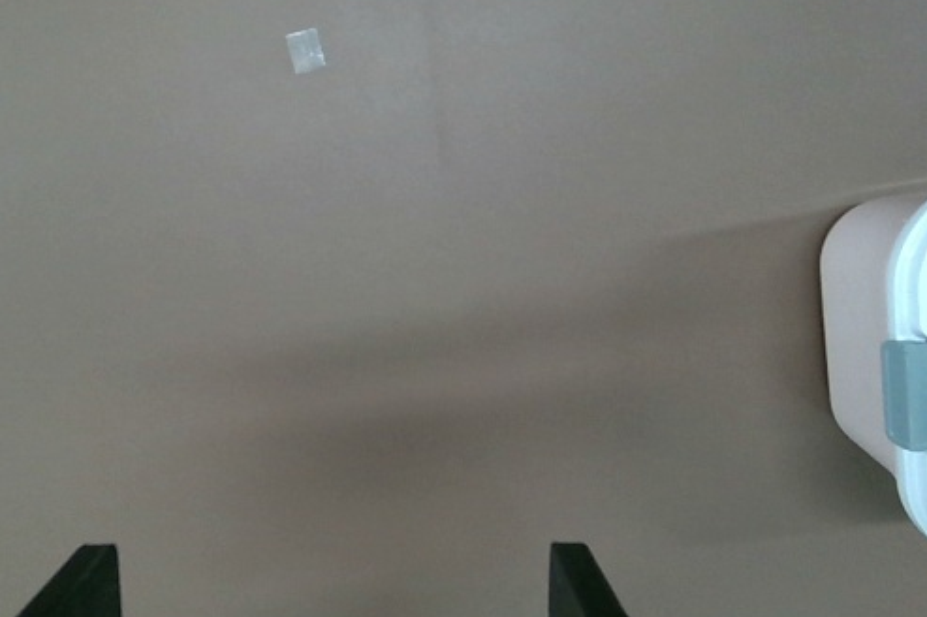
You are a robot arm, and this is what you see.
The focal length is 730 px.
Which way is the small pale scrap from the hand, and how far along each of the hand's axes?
Go 4.5 centimeters to the left, 20.0 centimeters up and 39.1 centimeters forward.
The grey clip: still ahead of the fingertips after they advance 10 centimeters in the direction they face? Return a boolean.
true
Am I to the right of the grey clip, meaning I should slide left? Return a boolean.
false
